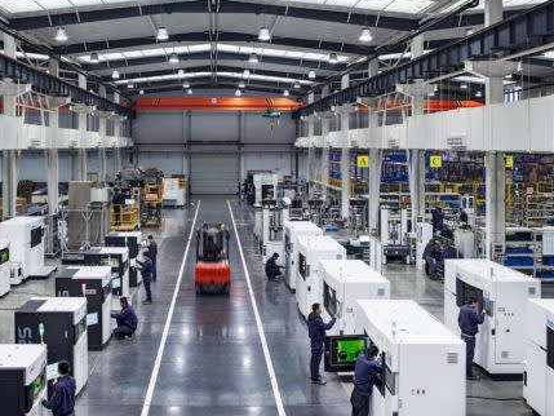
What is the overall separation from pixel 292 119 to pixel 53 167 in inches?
1267

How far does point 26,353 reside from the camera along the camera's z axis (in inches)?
341

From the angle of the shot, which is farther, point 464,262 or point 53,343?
point 464,262

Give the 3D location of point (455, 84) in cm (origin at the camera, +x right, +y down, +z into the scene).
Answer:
(1090, -760, 4208)

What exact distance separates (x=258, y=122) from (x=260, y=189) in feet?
45.4

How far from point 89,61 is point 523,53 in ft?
69.5

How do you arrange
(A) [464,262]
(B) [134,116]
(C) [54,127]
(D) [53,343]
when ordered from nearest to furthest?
(D) [53,343] → (A) [464,262] → (C) [54,127] → (B) [134,116]

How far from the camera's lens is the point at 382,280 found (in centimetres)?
1315

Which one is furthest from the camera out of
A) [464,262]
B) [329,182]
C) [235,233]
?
[329,182]

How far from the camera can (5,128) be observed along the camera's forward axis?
20192 millimetres

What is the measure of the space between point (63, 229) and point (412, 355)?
65.4 ft

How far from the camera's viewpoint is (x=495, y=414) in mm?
11078

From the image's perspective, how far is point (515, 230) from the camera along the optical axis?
21417 mm

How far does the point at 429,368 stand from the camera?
8.61 metres

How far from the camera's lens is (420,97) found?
23.6 meters

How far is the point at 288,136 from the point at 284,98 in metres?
4.49

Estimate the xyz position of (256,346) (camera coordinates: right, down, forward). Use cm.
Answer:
(-46, 302, 1457)

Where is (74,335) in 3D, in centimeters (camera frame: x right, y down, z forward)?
(-345, 217, 1112)

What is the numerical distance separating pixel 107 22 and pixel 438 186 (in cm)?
1842

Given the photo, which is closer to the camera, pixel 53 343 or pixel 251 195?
pixel 53 343

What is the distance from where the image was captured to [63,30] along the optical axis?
22095 millimetres

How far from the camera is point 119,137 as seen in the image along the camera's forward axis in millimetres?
45070

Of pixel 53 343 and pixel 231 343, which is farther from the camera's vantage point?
pixel 231 343
